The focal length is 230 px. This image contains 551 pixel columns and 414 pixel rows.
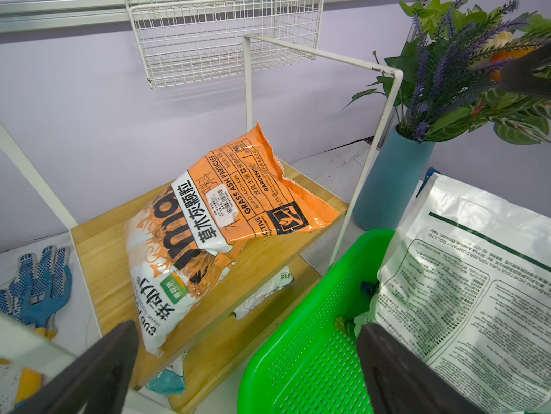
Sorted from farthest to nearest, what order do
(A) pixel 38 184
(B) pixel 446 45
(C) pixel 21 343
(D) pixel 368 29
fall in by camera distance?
(D) pixel 368 29, (B) pixel 446 45, (A) pixel 38 184, (C) pixel 21 343

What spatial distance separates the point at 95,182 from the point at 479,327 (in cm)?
66.7

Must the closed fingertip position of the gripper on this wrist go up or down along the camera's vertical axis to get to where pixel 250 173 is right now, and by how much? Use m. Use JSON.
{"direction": "up", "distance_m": 0.079}

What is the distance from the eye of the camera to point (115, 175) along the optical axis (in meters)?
0.49

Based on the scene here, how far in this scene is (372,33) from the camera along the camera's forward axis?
604 millimetres

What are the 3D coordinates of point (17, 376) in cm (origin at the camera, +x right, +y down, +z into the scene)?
(-40.2, 24.8, 32.2)

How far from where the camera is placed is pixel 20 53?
31.3 centimetres

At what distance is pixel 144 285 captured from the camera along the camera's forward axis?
17.5 centimetres

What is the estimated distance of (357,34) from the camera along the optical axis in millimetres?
587

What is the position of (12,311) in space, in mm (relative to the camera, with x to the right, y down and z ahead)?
(-486, 180, 380)

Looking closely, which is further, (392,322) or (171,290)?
(392,322)

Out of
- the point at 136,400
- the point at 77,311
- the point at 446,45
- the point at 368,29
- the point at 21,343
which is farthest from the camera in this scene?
the point at 368,29

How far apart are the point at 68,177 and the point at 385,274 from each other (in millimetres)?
605

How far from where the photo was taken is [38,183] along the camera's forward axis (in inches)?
8.42

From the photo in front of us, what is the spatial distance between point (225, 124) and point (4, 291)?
54.9cm

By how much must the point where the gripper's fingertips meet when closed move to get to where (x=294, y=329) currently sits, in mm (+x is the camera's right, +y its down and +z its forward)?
(34, 104, 220)

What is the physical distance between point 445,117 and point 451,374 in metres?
0.30

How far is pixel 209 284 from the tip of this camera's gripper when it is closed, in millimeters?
104

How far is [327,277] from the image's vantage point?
362 millimetres

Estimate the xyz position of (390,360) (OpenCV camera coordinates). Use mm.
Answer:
(37, 48, 82)

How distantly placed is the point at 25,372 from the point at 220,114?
21.18 inches

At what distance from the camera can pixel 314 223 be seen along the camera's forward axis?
8.00 inches

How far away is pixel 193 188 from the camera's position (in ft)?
0.69

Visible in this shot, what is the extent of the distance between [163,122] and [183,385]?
1.445ft

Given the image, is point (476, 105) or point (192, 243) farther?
point (476, 105)

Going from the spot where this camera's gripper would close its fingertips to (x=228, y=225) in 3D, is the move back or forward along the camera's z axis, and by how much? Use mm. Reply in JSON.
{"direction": "forward", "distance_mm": 89}

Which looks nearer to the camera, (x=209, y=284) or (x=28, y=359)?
(x=28, y=359)
